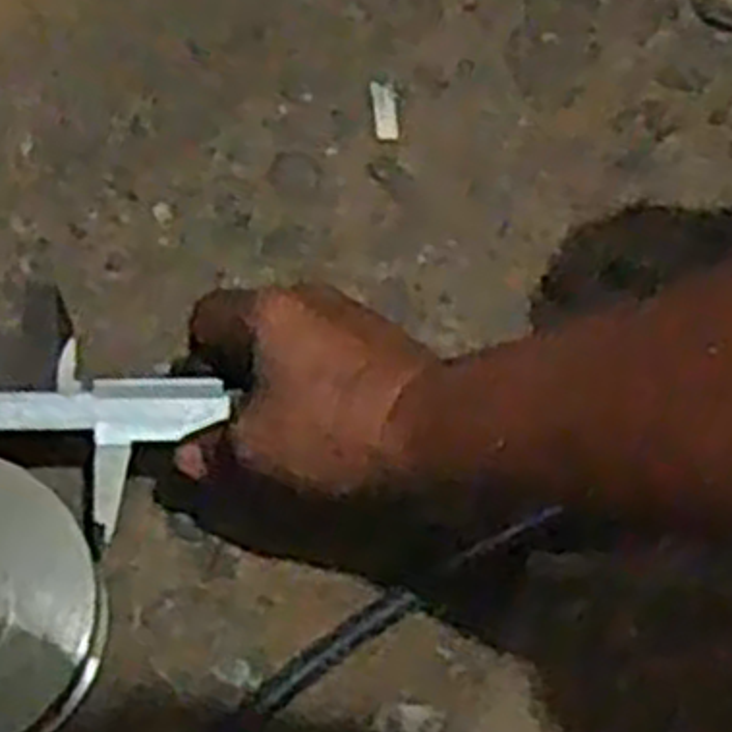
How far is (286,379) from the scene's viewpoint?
52.2 centimetres

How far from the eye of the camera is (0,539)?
58.1cm

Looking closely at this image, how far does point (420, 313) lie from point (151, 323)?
13.5 centimetres

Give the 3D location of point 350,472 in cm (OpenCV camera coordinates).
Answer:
(-0.6, 3.8, 50.8)

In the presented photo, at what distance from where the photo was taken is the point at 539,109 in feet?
2.462

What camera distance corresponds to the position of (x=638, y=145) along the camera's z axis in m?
0.747

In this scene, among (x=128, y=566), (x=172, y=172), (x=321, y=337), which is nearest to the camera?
(x=321, y=337)

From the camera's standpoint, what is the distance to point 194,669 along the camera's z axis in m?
0.635

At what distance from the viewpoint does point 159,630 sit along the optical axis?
63.6 cm

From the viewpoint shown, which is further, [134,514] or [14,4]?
[14,4]

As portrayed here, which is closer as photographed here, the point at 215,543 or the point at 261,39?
the point at 215,543

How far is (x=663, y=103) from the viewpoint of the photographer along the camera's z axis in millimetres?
754

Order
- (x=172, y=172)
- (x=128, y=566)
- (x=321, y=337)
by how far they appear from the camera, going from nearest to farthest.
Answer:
1. (x=321, y=337)
2. (x=128, y=566)
3. (x=172, y=172)

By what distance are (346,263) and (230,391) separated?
15.2 centimetres

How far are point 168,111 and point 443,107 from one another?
14.5 cm

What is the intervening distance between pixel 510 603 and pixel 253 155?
0.258 meters

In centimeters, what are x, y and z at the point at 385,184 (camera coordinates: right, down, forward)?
(1.0, -9.5, 73.2)

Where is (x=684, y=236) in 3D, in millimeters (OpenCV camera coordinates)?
(158, -65, 723)

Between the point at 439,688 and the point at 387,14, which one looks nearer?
the point at 439,688

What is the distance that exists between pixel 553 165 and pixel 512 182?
24mm

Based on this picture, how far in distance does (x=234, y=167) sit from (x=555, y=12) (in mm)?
195

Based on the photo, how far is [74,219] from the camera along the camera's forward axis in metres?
0.697

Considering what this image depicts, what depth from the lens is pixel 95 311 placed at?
2.240 ft
